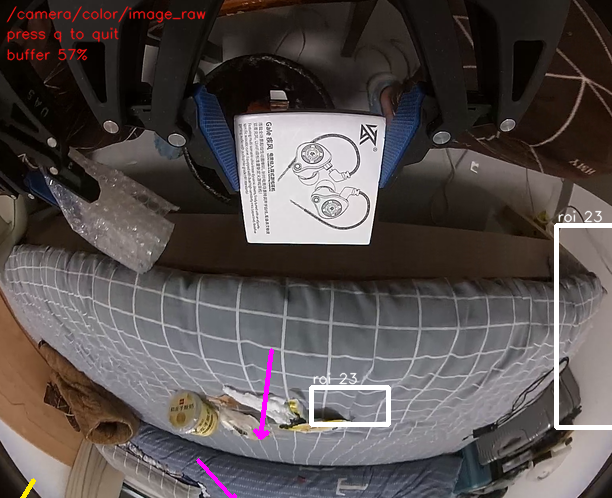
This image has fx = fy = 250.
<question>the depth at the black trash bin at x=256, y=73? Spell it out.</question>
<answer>fourteen inches</answer>
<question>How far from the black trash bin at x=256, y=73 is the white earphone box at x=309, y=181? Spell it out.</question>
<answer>fifteen inches</answer>
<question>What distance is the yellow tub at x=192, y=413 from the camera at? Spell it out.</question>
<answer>twelve inches</answer>
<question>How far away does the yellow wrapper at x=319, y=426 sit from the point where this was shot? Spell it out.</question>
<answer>twelve inches</answer>
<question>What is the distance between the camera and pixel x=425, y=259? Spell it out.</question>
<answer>thirteen inches</answer>
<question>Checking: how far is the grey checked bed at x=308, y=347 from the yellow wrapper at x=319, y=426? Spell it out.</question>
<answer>seven inches</answer>
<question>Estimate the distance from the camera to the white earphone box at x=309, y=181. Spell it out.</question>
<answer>four inches</answer>
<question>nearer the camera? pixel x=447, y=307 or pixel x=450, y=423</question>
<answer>pixel x=447, y=307</answer>
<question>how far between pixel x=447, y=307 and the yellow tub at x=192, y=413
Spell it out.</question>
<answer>sixteen inches</answer>
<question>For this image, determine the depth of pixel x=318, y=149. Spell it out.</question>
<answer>four inches</answer>
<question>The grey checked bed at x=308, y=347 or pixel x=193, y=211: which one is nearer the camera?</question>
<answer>the grey checked bed at x=308, y=347</answer>
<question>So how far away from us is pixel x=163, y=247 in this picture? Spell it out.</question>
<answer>six inches</answer>
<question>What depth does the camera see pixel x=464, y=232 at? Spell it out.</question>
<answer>seventeen inches</answer>
